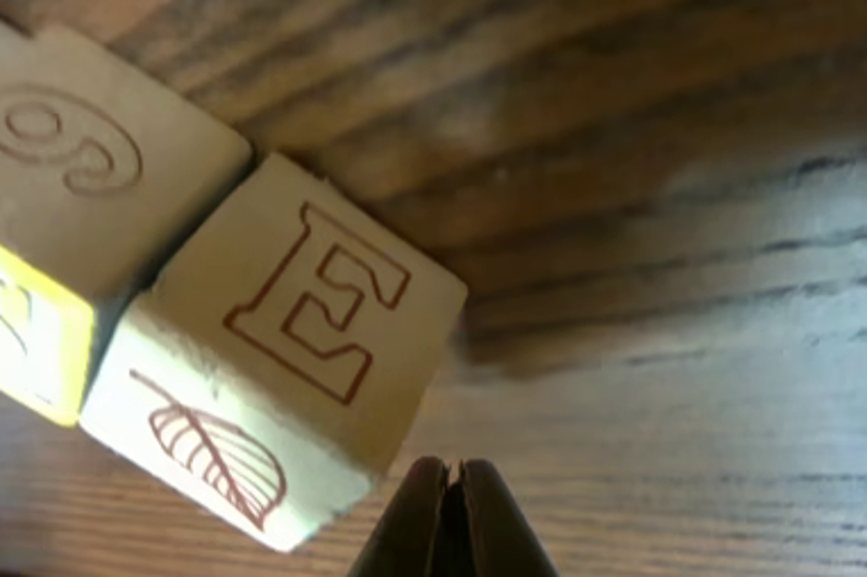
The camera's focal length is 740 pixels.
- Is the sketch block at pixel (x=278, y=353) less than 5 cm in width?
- Yep.
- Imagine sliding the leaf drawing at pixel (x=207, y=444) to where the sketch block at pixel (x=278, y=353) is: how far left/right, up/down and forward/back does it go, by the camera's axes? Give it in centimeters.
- 0.9 cm right, 1.1 cm up, 0.4 cm back.
